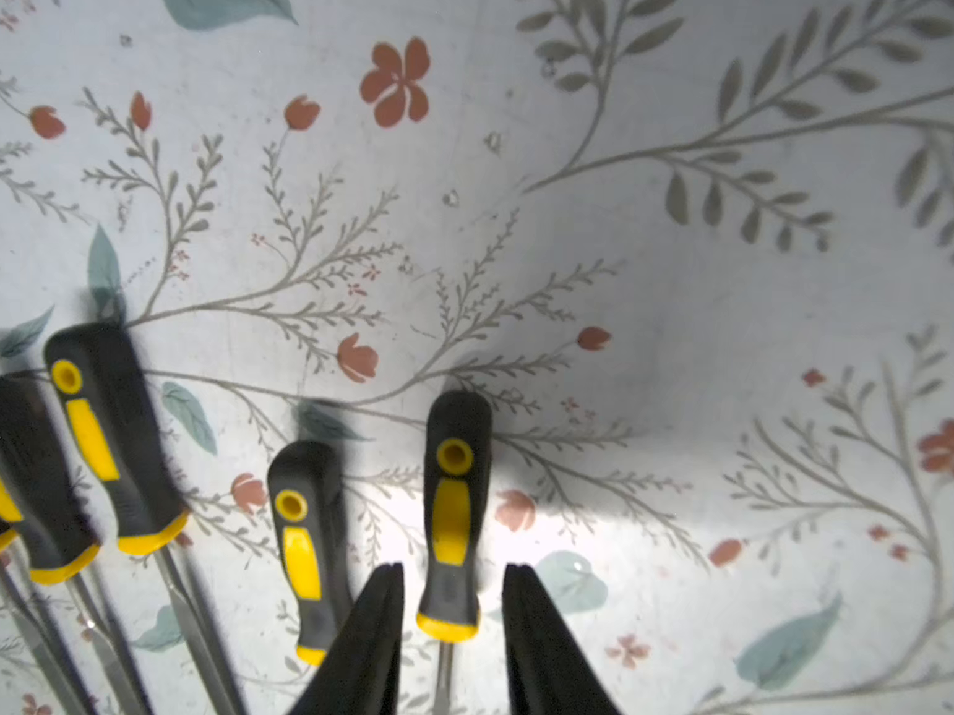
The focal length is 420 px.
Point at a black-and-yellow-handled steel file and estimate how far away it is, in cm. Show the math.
Location: (93, 365)
Edges: (78, 326), (161, 548)
Span in pixels = √((161 − 78)² + (548 − 326)²) = 237 px
Physical span ≈ 6.1 cm
Distance = focal length × physical span ÷ span in pixels = 420 × 6.1 ÷ 237 = 10.8 cm
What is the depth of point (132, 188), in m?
0.107
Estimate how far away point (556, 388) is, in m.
0.101
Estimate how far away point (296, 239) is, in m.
0.103
